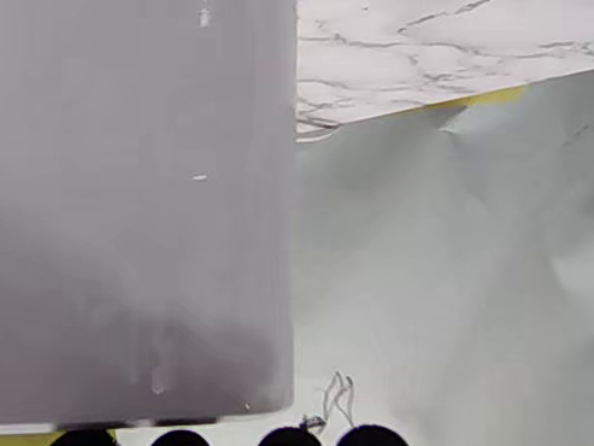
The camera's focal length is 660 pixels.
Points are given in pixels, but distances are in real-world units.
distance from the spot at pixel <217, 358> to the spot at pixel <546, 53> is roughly 29.7 centimeters
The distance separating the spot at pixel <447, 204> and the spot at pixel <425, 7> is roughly 48.1 centimeters.
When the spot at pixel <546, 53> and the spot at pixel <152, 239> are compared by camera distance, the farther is the spot at pixel <546, 53>.
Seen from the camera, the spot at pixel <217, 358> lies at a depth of 17.9 centimeters.
